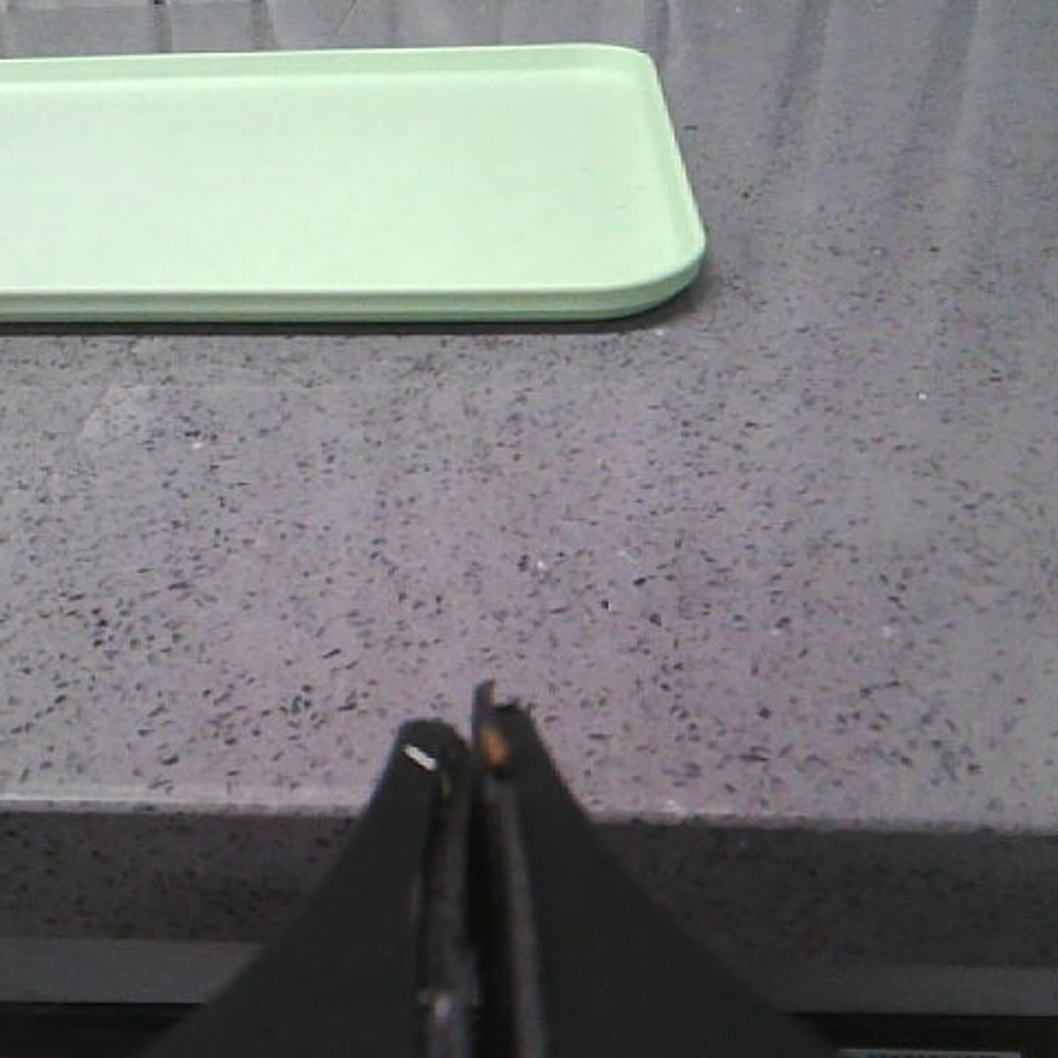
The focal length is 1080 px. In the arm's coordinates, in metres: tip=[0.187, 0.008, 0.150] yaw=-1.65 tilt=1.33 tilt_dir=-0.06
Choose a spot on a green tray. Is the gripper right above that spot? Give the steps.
Green tray: at (446, 181)
Where the gripper would land: (502, 1041)
Gap right in the picture ≈ -0.007 m
Gap up in the picture ≈ 0.316 m
Picture right, in the arm's axes = (cos(yaw), sin(yaw)) = (cos(-1.65), sin(-1.65)) = (-0.079, -0.997)
Picture up, in the arm's axes = (-sin(yaw), cos(yaw)) = (0.997, -0.079)
Move = gap right × picture right + gap up × picture up = -0.007 × (-0.079, -0.997) + 0.316 × (0.997, -0.079) = (0.316, -0.018) m
Goal = tip + move = (0.187, 0.008) + (0.316, -0.018) = (0.503, -0.010) m
Distance to move = √(0.316² + (-0.018)²) = 0.317 m
Lined up (within 0.02 m)? 0.317 ≥ 0.02, so no
